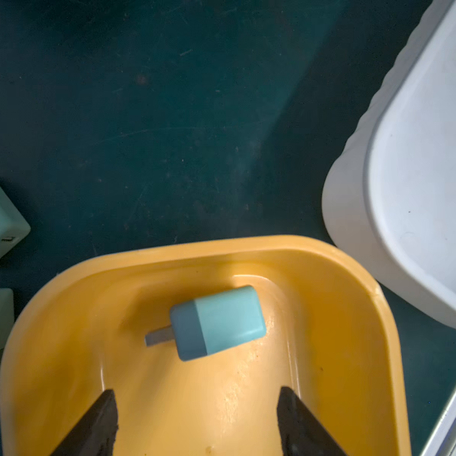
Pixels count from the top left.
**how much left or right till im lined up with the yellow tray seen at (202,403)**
right 0.3 cm

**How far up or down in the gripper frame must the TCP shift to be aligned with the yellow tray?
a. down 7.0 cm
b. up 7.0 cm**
a

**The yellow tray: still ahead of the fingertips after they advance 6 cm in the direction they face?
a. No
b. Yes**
a

